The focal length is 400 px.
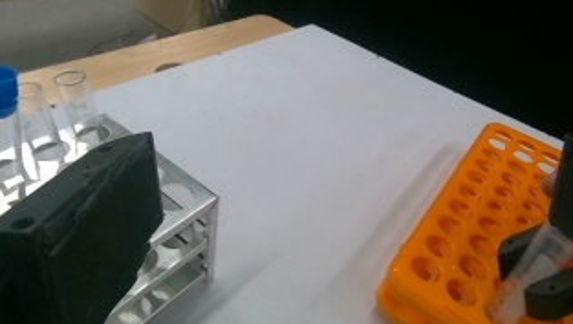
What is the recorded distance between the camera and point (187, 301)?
0.818 ft

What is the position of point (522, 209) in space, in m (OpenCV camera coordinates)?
(0.175, 0.035, 0.284)

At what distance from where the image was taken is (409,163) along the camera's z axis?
384 millimetres

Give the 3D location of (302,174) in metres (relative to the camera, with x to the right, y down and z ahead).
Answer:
(0.015, 0.011, 0.351)

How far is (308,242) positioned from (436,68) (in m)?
1.013

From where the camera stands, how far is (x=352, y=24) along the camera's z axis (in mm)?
1312

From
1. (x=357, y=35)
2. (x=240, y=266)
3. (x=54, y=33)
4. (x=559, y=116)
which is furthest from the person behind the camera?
(x=54, y=33)

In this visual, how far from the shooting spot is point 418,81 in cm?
52.4

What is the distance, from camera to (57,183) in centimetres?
7.3

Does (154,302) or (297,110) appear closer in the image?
(154,302)

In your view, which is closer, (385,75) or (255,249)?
(255,249)

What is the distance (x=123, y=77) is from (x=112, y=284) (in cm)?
43.1

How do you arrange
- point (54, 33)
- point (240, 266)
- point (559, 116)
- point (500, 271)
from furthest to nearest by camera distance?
point (54, 33)
point (559, 116)
point (240, 266)
point (500, 271)

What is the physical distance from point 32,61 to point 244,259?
5.878 ft

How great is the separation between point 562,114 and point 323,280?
0.975 m

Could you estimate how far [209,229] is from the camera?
0.227 meters

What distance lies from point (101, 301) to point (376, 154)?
33.7 cm

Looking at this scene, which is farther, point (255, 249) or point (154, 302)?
point (255, 249)

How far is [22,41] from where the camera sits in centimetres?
179.2

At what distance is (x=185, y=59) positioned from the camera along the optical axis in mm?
515

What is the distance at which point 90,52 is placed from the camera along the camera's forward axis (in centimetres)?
178.8

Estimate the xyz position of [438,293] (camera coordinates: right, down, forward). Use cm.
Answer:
(8.4, 7.3, 21.8)

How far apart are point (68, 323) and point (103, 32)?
2184 millimetres
